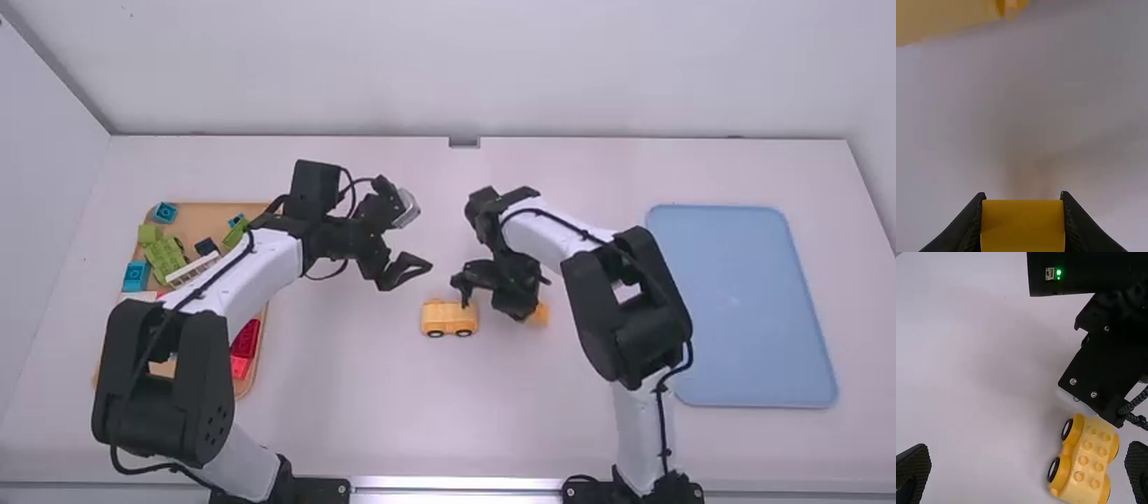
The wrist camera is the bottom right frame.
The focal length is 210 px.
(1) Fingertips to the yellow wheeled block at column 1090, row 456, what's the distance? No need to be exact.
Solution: 14 cm.
